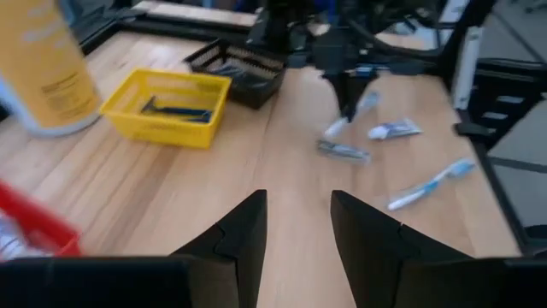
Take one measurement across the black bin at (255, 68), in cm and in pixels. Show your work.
True span ≈ 16.2 cm
Edges: (188, 55), (279, 86)
Apparent span = √((279 − 188)² + (86 − 55)²) = 96 px
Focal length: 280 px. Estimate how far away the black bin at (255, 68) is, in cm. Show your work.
Depth = focal length × true span ÷ apparent span = 280 × 16.2 ÷ 96 = 47.2 cm
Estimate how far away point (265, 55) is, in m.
0.504
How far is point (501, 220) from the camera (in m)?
0.351
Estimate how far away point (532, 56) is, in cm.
260.0
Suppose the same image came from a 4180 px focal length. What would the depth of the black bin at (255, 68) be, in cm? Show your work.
Depth = focal length × true span ÷ apparent span = 4180 × 16.2 ÷ 96 = 705.4 cm
